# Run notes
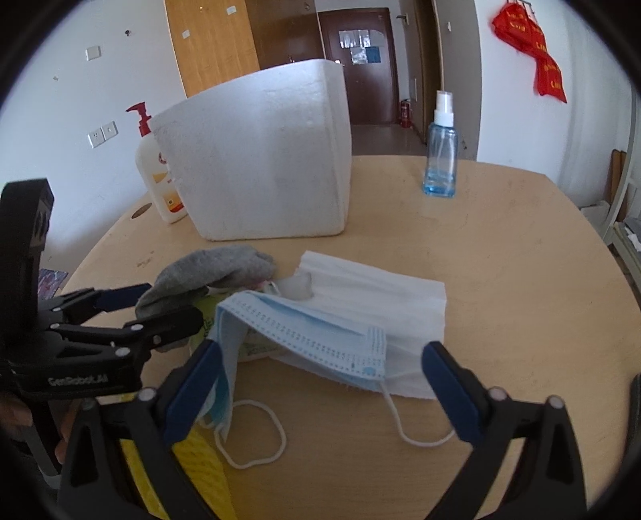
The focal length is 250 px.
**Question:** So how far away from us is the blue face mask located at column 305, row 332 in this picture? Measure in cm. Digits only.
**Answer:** 12.2

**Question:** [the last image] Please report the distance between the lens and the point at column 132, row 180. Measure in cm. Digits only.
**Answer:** 96.1

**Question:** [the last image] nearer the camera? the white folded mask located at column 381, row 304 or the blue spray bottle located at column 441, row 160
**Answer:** white folded mask

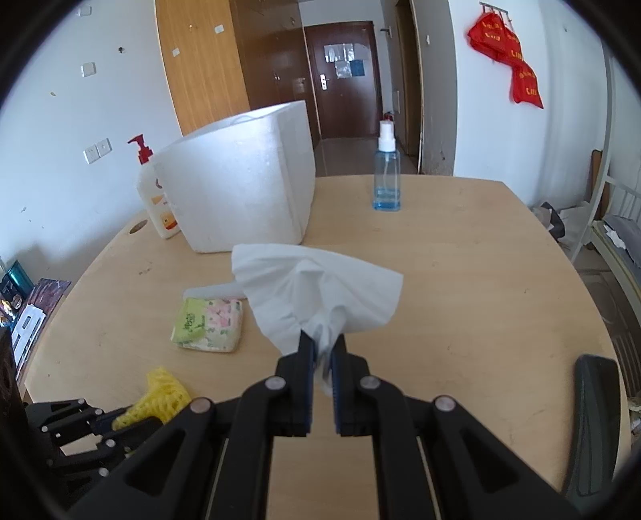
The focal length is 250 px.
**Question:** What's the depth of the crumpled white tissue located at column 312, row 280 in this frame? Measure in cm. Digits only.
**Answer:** 12.3

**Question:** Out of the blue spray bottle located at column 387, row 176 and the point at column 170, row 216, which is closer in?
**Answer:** blue spray bottle located at column 387, row 176

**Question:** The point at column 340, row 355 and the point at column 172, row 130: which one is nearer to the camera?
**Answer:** point at column 340, row 355

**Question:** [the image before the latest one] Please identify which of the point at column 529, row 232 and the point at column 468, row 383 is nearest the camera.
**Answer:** point at column 468, row 383

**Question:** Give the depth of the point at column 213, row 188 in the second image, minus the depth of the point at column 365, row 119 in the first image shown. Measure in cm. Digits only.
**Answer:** -297.9

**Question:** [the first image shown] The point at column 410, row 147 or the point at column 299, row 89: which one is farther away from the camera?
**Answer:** point at column 410, row 147

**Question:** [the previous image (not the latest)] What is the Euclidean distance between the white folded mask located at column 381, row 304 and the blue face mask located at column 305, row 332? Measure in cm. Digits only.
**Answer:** 6.5

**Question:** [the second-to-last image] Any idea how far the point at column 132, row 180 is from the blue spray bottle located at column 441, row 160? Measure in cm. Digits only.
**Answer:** 140.8

